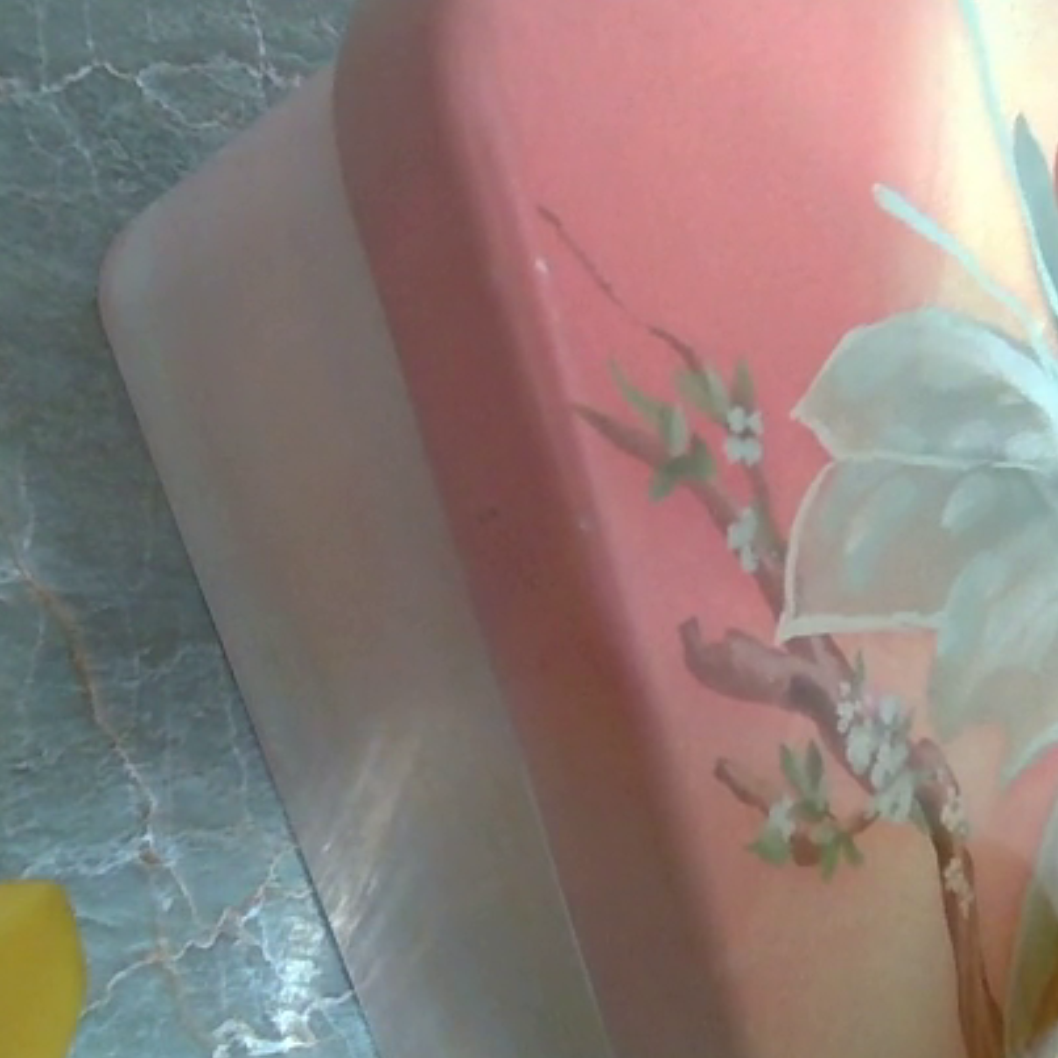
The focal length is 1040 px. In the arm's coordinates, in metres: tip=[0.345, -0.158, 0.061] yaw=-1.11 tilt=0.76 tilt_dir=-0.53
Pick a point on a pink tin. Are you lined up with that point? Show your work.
Pink tin: pixel (778, 463)
Going straight down, the gripper lands at: (559, 933)
Gap right in the image ≈ -0.005 m (measured in the arm's xy plane; from this camera angle, the point appears right of the landing spot)
Gap up in the image ≈ 0.042 m
Image right, in the arm's axes = (cos(yaw), sin(yaw)) = (cos(-1.11), sin(-1.11)) = (0.445, -0.896)
Image up, in the arm's axes = (-sin(yaw), cos(yaw)) = (0.896, 0.445)
Move = gap right × image right + gap up × image up = -0.005 × (0.445, -0.896) + 0.042 × (0.896, 0.445) = (0.035, 0.023) m
Goal = tip + move = (0.345, -0.158) + (0.035, 0.023) = (0.380, -0.135) m
Distance to move = √(0.035² + 0.023²) = 0.042 m
Lined up (within 0.02 m)? 0.042 ≥ 0.02, so no
